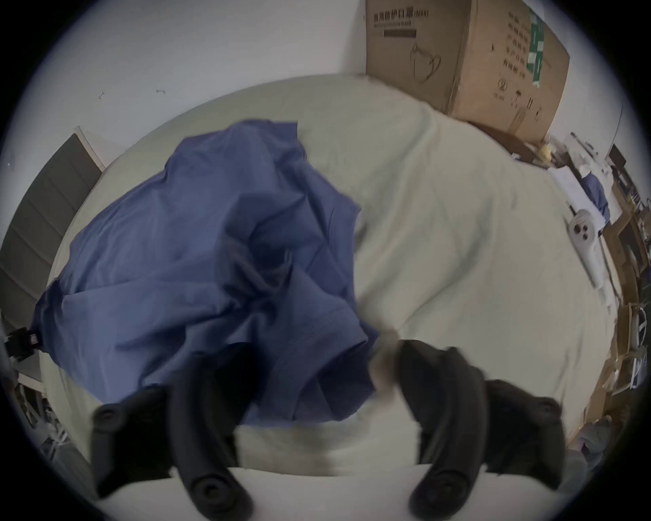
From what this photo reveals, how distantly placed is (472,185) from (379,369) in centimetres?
23.1

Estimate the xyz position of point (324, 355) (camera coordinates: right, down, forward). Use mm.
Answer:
(-1, 51, 95)

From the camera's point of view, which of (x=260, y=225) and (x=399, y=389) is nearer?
(x=399, y=389)

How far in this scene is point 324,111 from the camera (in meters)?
0.292

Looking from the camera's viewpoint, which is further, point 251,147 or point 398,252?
point 251,147

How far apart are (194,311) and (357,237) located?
0.135m

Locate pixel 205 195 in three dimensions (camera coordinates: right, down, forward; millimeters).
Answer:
(-121, -66, 164)

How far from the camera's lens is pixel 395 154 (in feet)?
0.682

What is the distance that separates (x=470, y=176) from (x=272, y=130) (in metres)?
0.262

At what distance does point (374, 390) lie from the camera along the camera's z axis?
99mm

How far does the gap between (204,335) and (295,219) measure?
108 millimetres

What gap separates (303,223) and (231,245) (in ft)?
0.185

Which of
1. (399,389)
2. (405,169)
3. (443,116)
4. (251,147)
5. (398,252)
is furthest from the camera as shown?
(443,116)

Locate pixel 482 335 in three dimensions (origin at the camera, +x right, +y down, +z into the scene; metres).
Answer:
(0.118, 0.056, 0.106)

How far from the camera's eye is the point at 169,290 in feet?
0.393

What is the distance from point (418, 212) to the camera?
16.1cm

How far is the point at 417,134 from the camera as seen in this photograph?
23.9 centimetres

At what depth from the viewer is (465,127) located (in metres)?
0.275

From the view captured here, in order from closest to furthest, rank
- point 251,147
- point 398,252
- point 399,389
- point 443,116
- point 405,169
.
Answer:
point 399,389, point 398,252, point 251,147, point 405,169, point 443,116

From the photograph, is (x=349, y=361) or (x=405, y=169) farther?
(x=405, y=169)

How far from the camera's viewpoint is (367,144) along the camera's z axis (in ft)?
0.727

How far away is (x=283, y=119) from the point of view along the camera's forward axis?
0.929 feet

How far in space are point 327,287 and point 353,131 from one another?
0.239 metres
